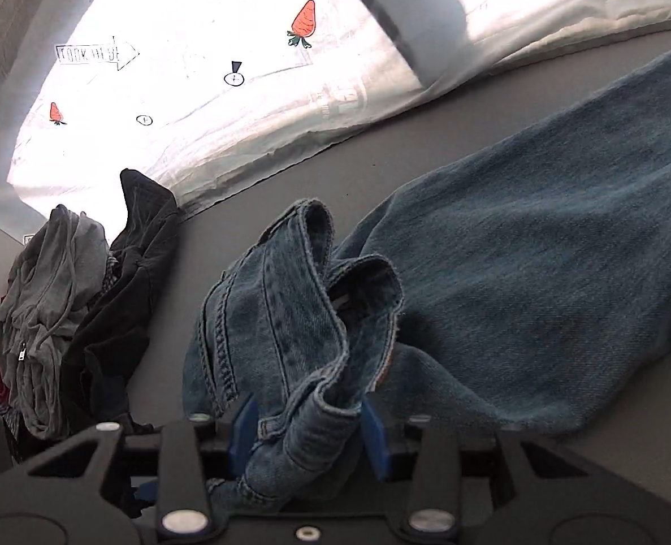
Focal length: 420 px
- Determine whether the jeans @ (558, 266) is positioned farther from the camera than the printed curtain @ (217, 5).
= no
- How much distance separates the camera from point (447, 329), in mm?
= 246
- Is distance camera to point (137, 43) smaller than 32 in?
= yes
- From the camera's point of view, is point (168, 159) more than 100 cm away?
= no
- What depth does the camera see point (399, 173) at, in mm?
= 408
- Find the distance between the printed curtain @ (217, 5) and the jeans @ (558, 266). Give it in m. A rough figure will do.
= 0.45
